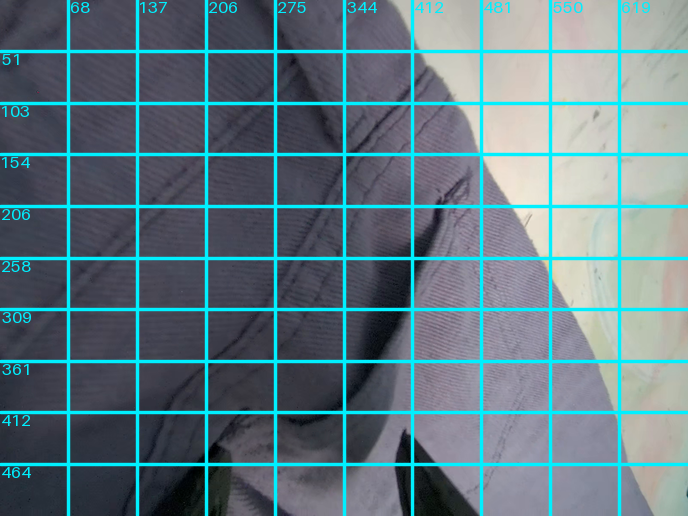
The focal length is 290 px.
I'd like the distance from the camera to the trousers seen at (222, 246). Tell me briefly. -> Around 76 mm.
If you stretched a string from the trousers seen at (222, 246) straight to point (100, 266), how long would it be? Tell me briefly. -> Best guess: 28 mm.
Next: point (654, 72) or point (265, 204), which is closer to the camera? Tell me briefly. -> Point (265, 204).
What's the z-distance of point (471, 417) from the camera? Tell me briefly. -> 146 mm.
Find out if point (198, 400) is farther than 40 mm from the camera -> Yes
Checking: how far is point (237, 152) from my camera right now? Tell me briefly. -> It's roughly 76 mm from the lens.
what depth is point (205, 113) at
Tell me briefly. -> 71 mm or so.
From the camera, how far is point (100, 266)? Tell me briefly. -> The depth is 63 mm.
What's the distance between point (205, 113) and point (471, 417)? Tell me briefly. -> 163 mm
